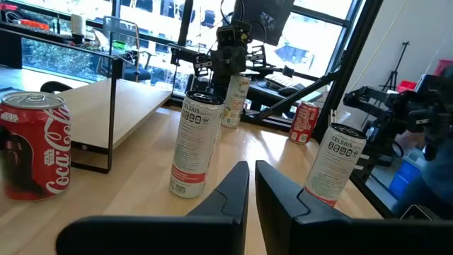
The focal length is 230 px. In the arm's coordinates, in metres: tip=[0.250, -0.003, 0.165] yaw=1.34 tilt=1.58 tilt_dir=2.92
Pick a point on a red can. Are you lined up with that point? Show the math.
Red can: pixel (35, 119)
Spot straight below the gripper: below the image
Error right in the image ≈ -0.203 m
Error up in the image ≈ 0.129 m
Image right, in the arm's axes = (cos(yaw), sin(yaw)) = (cos(1.34), sin(1.34)) = (0.229, 0.973)
Image up, in the arm's axes = (-sin(yaw), cos(yaw)) = (-0.973, 0.229)
Move = error right * image right + error up * image up = -0.203 * (0.229, 0.973) + 0.129 * (-0.973, 0.229) = (-0.172, -0.168) m
Target = tip + move = (0.250, -0.003) + (-0.172, -0.168) = (0.078, -0.171) m
Length of the move = sqrt((-0.172)^2 + (-0.168)^2) = 0.240 m
Lined up (within 0.02 m)? 0.240 >= 0.02, so no
